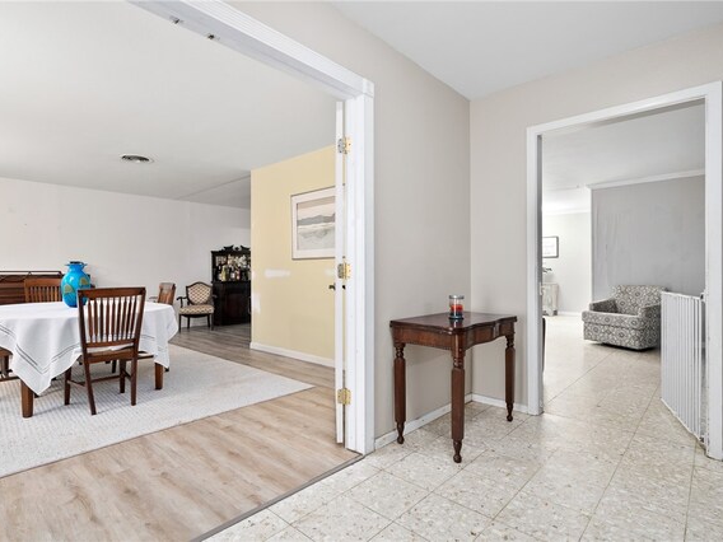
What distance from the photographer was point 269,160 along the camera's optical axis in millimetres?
5117

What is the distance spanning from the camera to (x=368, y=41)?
236 cm

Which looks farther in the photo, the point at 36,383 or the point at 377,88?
the point at 36,383

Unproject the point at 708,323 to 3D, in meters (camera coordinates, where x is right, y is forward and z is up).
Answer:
(2.00, 2.27, -0.30)

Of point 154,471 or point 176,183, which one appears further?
point 176,183

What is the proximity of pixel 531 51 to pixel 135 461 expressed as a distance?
346cm

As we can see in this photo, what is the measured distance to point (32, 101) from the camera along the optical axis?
321cm

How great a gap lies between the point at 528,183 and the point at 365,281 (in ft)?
5.05

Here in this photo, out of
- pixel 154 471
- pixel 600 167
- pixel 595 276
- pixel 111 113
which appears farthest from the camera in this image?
pixel 595 276

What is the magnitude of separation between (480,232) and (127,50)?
2764 mm

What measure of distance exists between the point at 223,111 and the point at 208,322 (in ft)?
16.9

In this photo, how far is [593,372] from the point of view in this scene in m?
4.15

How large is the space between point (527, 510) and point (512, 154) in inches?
93.7

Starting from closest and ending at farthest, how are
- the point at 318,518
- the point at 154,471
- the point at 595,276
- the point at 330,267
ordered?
the point at 318,518
the point at 154,471
the point at 330,267
the point at 595,276

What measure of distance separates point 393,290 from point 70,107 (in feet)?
10.4

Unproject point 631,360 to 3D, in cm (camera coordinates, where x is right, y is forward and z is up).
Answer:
(321, 467, -106)

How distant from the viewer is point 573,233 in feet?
30.6

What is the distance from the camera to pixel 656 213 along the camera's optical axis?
606cm

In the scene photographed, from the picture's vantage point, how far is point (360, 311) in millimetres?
2272

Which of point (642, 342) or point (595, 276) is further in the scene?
point (595, 276)

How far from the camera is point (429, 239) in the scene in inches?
110

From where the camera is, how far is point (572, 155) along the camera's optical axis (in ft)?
16.5

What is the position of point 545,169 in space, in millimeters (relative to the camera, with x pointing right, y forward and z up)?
(2692, 5760, 1480)
